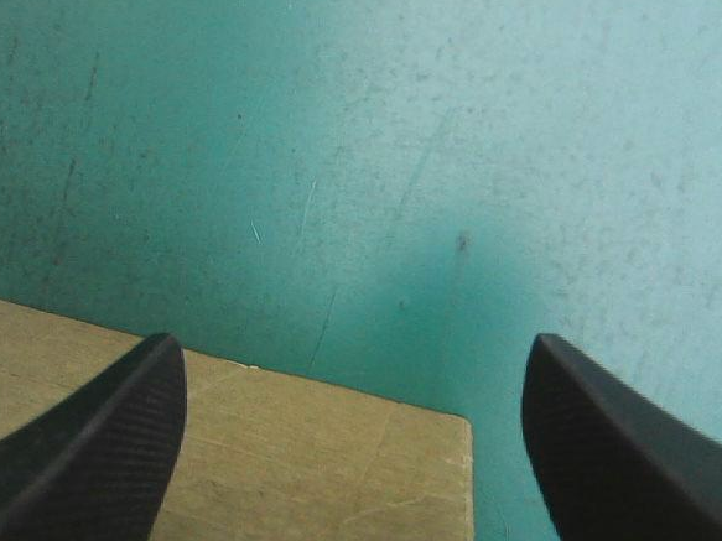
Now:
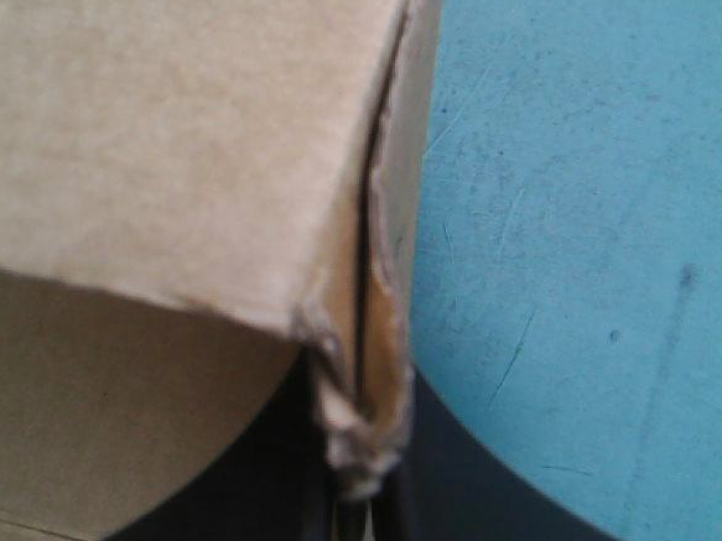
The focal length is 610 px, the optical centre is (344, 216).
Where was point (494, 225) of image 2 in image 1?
[295, 219]
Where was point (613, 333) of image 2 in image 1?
[403, 303]
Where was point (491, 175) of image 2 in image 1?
[287, 172]
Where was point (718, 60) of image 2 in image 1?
[481, 29]
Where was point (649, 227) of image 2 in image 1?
[427, 202]
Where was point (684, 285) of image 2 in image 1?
[460, 251]
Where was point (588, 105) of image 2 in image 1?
[366, 93]
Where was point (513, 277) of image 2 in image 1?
[315, 264]
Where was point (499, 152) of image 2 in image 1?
[292, 150]
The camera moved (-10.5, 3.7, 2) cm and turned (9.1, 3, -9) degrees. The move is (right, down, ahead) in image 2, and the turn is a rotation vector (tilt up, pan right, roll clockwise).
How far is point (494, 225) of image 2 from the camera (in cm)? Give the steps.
Same point in image 1: (295, 219)
Lens distortion: small
Corrected for the turn = (295, 219) rotated by (-9.1, -3, 9) degrees = (254, 306)
Parallax in x = 254 - 494 = -240 px
Pixels from centre = 254 - 344 = -90 px
Depth = (focal length * move right - pixels from centre * move ahead) / parallax = (610 * (-10.5) - (-90) * 2) / (-240) = (-6405 - (-180)) / (-240) = -6225 / (-240) = 25.9 cm
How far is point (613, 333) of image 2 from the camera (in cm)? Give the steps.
Same point in image 1: (403, 303)
Lens distortion: small
Corrected for the turn = (403, 303) rotated by (-9.1, -3, 9) degrees = (350, 410)
Parallax in x = 350 - 613 = -263 px
Pixels from centre = 350 - 344 = 6 px
Depth = (focal length * move right - pixels from centre * move ahead) / parallax = (610 * (-10.5) - 6 * 2) / (-263) = (-6405 - 12) / (-263) = -6417 / (-263) = 24.4 cm
